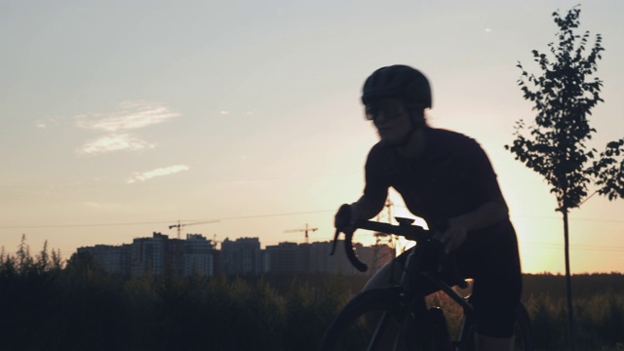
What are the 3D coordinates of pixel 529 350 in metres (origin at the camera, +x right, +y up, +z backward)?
(1.37, -1.10, -5.70)

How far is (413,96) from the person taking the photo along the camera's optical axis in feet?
14.8

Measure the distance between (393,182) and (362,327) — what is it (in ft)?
2.89

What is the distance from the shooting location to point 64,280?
14336 mm

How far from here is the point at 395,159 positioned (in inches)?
185

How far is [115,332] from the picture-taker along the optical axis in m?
14.2

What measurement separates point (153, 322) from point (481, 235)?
1019 centimetres

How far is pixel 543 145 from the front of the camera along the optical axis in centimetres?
1839

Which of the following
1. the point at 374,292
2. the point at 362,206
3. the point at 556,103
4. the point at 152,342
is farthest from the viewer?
the point at 556,103

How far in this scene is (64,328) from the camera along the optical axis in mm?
13695

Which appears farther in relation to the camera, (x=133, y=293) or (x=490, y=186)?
(x=133, y=293)

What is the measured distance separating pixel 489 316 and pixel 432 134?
1.04m

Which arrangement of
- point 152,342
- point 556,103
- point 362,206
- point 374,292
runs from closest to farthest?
1. point 374,292
2. point 362,206
3. point 152,342
4. point 556,103

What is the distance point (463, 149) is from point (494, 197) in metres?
0.30

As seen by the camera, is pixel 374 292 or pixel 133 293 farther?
pixel 133 293

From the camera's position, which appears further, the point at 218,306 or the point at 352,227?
the point at 218,306

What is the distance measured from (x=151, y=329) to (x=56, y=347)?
4.79ft

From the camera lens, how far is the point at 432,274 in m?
4.38

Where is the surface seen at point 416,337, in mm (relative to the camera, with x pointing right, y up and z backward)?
(490, -760, -4250)

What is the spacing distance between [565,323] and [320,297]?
7.41 metres

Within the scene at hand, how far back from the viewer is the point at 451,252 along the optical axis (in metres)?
4.22

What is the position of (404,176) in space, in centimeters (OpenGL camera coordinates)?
(48, -1, -470)

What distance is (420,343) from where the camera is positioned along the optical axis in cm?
428
